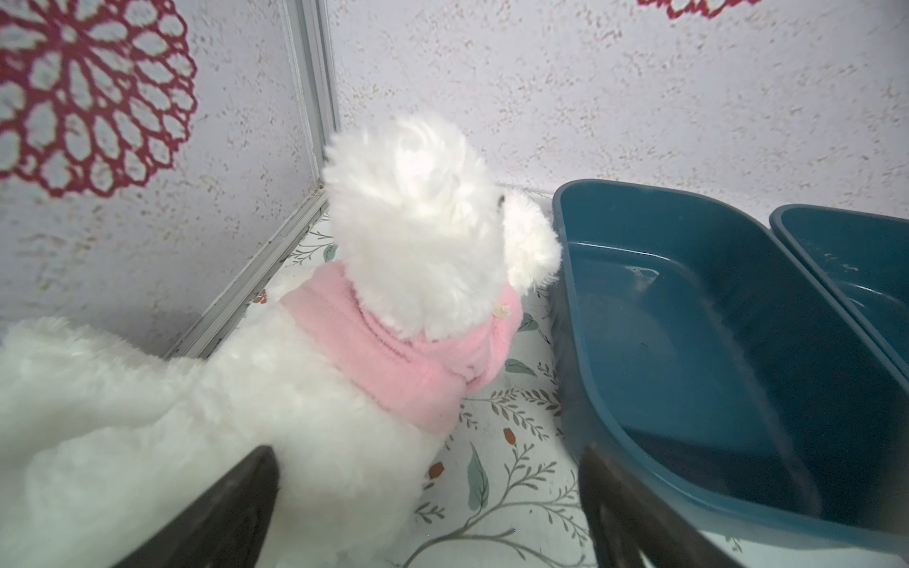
(1) I'd like the distance from the camera to the teal plastic bin located at (727, 381).
Solution: 9.1 inches
(2) Should you shift left or right to be lined up with the teal plastic bin located at (727, 381)?
Solution: right
